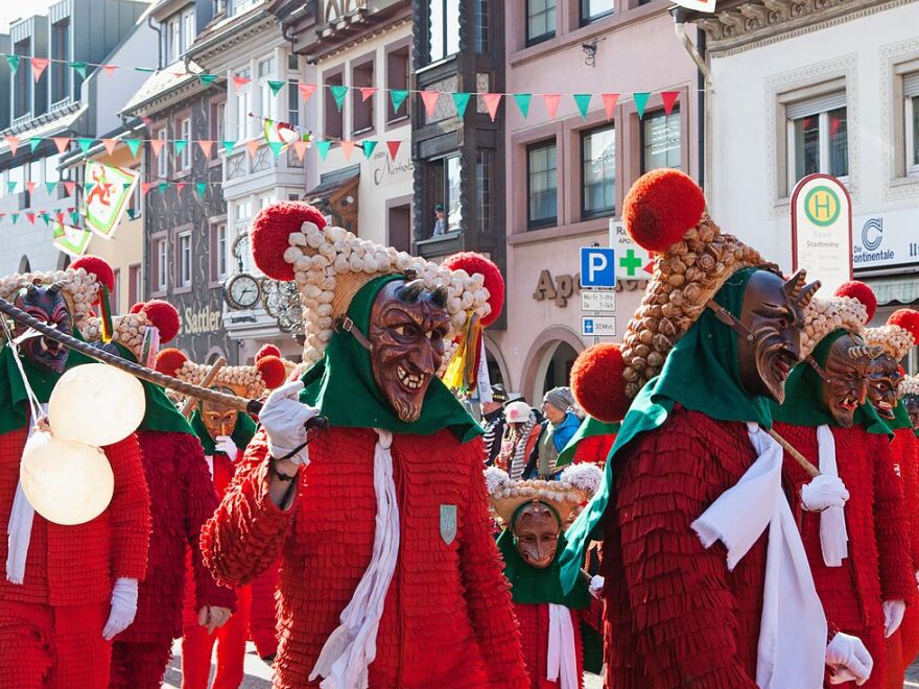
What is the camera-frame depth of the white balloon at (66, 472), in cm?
493.8
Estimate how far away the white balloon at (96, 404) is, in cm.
482.0
